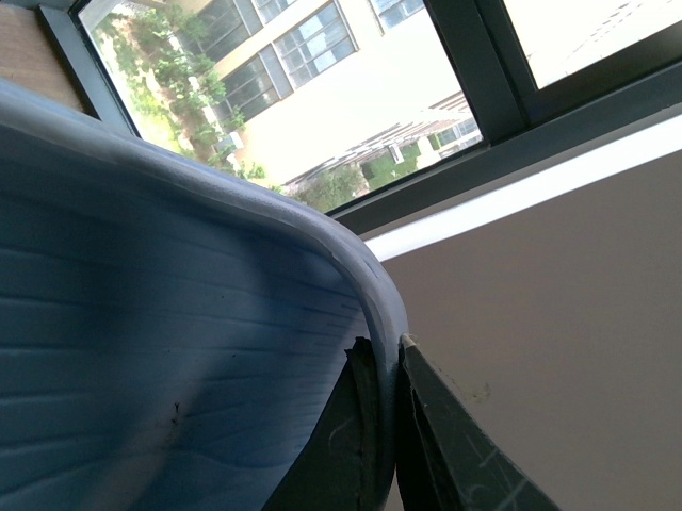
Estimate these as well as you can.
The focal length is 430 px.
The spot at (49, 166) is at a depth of 3.0 in.
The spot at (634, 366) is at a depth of 17.2 in.
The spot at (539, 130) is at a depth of 20.7 in.
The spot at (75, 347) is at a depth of 4.3 in.
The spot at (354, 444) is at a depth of 2.6 in.
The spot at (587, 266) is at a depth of 17.4 in.
